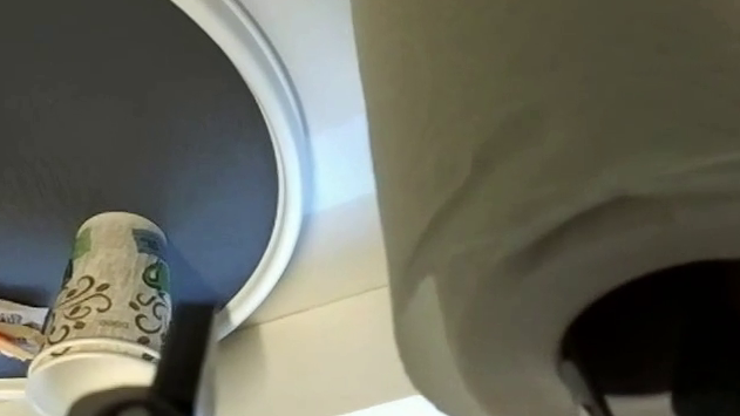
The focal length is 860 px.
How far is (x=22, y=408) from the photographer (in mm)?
727

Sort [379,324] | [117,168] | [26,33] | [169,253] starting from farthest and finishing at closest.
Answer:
[379,324], [169,253], [117,168], [26,33]

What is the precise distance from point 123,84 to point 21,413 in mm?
394

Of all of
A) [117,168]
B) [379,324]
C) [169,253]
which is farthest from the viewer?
[379,324]

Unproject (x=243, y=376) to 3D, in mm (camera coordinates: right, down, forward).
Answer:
(-101, 134, 672)

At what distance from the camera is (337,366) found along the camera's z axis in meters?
0.651

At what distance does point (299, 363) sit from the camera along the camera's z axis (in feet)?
2.174

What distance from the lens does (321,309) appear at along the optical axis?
0.683 m

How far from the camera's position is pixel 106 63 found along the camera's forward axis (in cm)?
46.5

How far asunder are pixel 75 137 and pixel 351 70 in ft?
0.554

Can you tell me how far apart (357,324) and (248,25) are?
0.281 metres

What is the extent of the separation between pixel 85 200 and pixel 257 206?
0.112 meters

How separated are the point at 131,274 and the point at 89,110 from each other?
0.336 feet

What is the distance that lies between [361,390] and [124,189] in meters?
0.231

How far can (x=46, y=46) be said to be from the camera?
1.480 feet

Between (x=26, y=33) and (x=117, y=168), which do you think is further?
(x=117, y=168)

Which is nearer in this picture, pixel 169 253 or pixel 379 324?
pixel 169 253

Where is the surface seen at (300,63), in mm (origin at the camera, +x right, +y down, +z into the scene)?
(-41, -84, 505)

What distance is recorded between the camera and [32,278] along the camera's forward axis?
0.586 meters

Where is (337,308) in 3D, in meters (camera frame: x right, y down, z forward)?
(-0.027, 0.080, 0.679)

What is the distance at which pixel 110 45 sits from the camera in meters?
0.457

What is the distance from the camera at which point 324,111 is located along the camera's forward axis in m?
0.534

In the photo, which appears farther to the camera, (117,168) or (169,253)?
(169,253)
